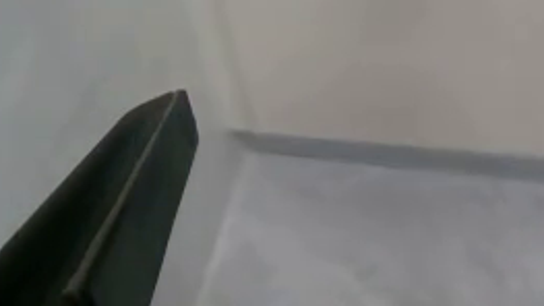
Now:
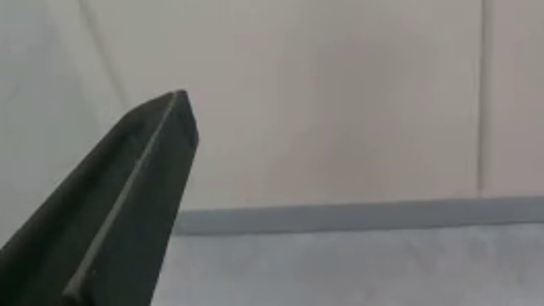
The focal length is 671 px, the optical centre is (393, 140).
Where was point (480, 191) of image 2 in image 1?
out of view
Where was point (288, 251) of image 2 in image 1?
[360, 181]
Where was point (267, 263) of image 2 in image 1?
[340, 191]
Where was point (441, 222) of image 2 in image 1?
[510, 172]
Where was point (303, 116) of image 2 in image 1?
[397, 65]
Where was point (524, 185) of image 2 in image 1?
out of view
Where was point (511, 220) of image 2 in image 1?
out of view
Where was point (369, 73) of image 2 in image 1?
[469, 33]
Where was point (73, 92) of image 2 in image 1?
[180, 18]
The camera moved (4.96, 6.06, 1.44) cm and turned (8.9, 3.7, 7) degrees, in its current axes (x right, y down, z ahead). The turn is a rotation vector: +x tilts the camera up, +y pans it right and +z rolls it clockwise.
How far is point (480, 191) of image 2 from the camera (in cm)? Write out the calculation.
Match in image 1: out of view, so can't triangulate
Depth by eye ≈ 79.7 cm
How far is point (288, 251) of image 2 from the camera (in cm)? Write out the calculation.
Match in image 1: (360, 181)
Lens distortion: small
Corrected for the turn = (360, 181) rotated by (-8.9, -3.7, -7) degrees = (327, 294)
Parallax in y = 294 - 251 = 43 px
Pixels from centre = 294 - 140 = 154 px
Depth = (focal length * move down - pixels from centre * move ahead) / parallax = (671 * 6.06 - 154 * 1.44) / 43 = (4066.26 - 221.76) / 43 = 3844.5 / 43 = 89.4 cm
